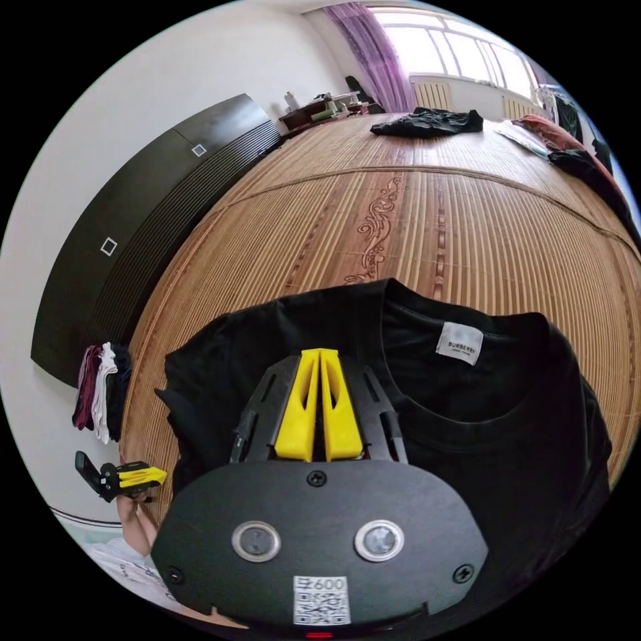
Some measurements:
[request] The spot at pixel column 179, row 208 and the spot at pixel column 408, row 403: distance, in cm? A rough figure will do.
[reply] I'd say 147 cm.
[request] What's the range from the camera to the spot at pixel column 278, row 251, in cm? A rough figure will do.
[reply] Depth: 37 cm.
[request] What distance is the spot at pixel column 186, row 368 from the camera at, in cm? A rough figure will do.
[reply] 35 cm.
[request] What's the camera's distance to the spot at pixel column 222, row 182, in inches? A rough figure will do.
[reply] Its depth is about 40 in.
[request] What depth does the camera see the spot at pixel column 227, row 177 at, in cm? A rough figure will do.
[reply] Roughly 102 cm from the viewpoint.
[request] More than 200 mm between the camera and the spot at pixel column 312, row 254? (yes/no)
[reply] Yes
